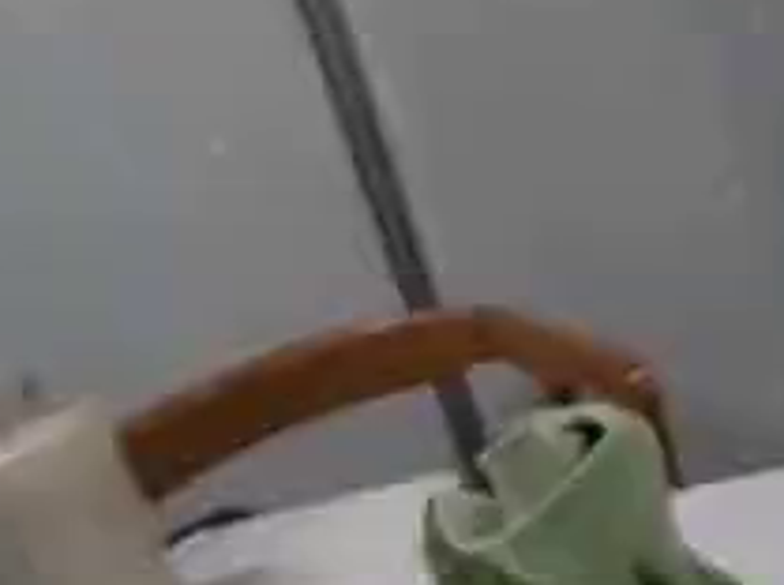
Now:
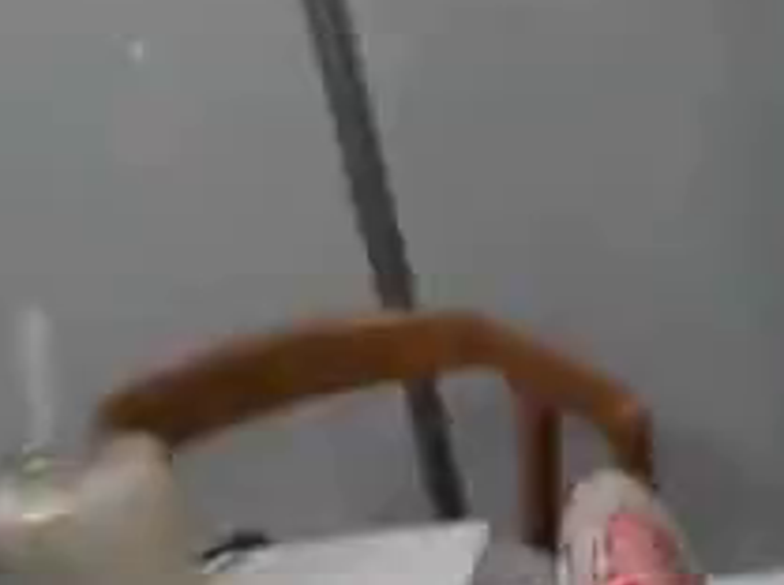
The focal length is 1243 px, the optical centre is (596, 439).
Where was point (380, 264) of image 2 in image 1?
[400, 263]
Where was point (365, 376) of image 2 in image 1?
[394, 382]
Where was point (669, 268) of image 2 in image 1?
[692, 254]
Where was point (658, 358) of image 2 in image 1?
[690, 347]
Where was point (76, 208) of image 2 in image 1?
[109, 252]
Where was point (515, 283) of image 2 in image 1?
[540, 285]
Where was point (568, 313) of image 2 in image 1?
[595, 310]
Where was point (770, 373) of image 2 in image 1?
out of view
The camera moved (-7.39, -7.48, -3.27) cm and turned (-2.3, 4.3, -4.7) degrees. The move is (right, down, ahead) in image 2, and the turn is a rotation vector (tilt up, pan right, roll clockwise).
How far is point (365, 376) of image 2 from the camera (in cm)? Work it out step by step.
Match in image 1: (394, 382)
Lens distortion: small
With the camera's turn undone = (394, 382) rotated by (2.3, -4.3, 4.7) degrees = (304, 310)
Parallax in y = 310 - 376 = -66 px
Pixels from centre = 310 - 439 = -129 px
Depth = (focal length × move down - pixels from centre × move ahead) / parallax = (1243 × (-7.48) - (-129) × (-3.27)) / (-66) = (-9297.64 - 421.83) / (-66) = -9719.47 / (-66) = 147.3 cm
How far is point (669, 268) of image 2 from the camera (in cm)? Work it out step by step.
Match in image 1: (692, 254)
Lens distortion: small
With the camera's turn undone = (692, 254) rotated by (2.3, -4.3, 4.7) degrees = (616, 208)
Parallax in y = 208 - 268 = -60 px
Pixels from centre = 208 - 439 = -231 px
Depth = (focal length × move down - pixels from centre × move ahead) / parallax = (1243 × (-7.48) - (-231) × (-3.27)) / (-60) = (-9297.64 - 755.37) / (-60) = -10053.01 / (-60) = 167.6 cm
